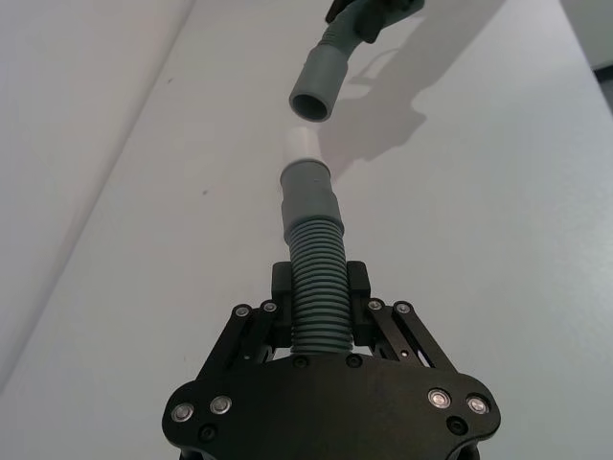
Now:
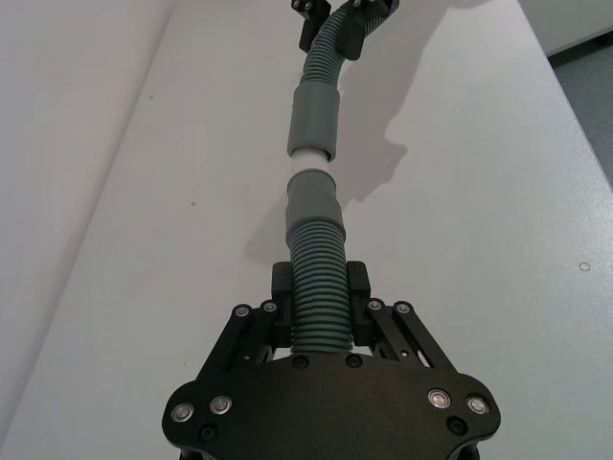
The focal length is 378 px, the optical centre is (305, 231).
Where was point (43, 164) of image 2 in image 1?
[56, 137]
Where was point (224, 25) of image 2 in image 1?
[251, 14]
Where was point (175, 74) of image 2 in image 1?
[197, 59]
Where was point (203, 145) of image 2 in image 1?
[222, 132]
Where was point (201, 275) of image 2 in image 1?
[212, 266]
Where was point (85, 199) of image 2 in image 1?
[95, 178]
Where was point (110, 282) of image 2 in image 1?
[115, 264]
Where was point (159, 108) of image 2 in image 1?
[178, 92]
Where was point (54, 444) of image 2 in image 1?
[43, 429]
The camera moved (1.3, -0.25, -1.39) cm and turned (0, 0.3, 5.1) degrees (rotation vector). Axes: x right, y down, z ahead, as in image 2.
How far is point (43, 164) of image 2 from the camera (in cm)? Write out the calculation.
Same point in image 1: (56, 137)
Lens distortion: small
Without the rotation = (56, 137) rotated by (0, -0.3, -5.1) degrees = (46, 159)
Shift in y = 159 - 164 = -5 px, too small to triangulate
Estimated depth ≈ 42.1 cm
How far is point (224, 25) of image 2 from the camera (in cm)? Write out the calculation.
Same point in image 1: (251, 14)
Lens distortion: small
Without the rotation = (251, 14) rotated by (0, -0.3, -5.1) degrees = (230, 20)
Shift in x = 230 - 224 = 6 px, too small to triangulate
Estimated depth ≈ 67.6 cm
